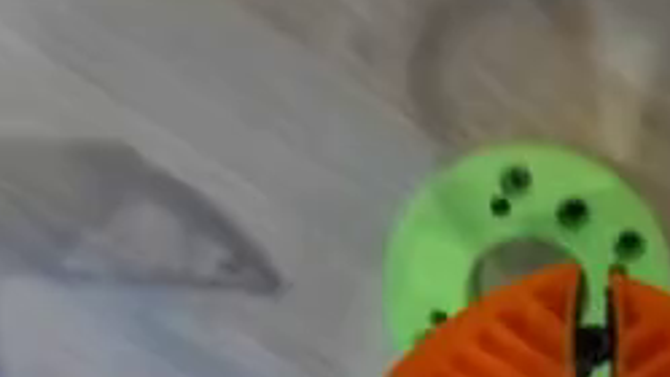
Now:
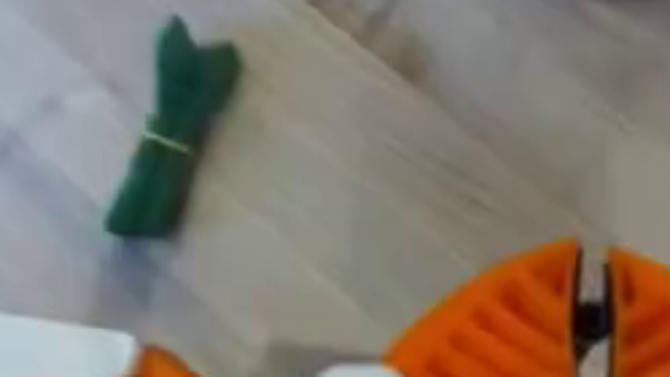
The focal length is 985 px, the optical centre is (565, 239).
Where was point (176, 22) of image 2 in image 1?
out of view
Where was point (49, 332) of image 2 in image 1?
out of view
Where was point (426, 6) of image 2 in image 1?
out of view
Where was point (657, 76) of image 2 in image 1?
out of view
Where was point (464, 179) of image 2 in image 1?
out of view
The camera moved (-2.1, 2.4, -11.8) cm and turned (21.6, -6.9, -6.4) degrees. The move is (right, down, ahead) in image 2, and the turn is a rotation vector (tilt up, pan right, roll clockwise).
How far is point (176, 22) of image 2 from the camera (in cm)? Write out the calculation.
In image 1: out of view, so can't triangulate
Depth ≈ 43.9 cm
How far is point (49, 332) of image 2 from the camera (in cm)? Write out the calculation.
In image 1: out of view, so can't triangulate
Depth ≈ 27.5 cm
